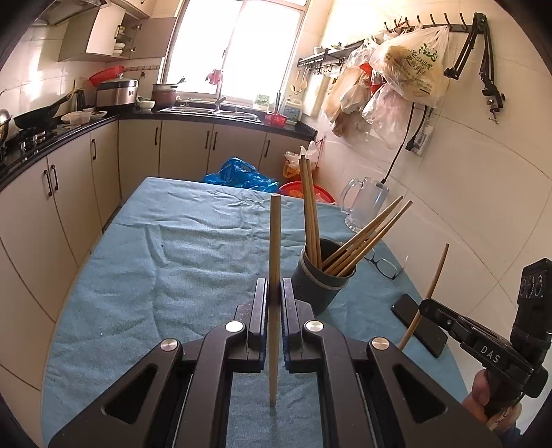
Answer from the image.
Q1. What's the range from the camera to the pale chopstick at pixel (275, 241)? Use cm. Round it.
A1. It's about 11 cm away.

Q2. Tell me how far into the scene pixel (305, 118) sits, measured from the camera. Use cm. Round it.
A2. Approximately 160 cm.

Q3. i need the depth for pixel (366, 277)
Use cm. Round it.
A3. I'd say 43 cm.

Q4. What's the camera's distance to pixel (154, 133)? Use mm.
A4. Estimated at 1167 mm.

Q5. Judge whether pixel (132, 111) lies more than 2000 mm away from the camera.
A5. no

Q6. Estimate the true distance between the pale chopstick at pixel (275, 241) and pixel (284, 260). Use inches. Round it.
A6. I get 12 in.

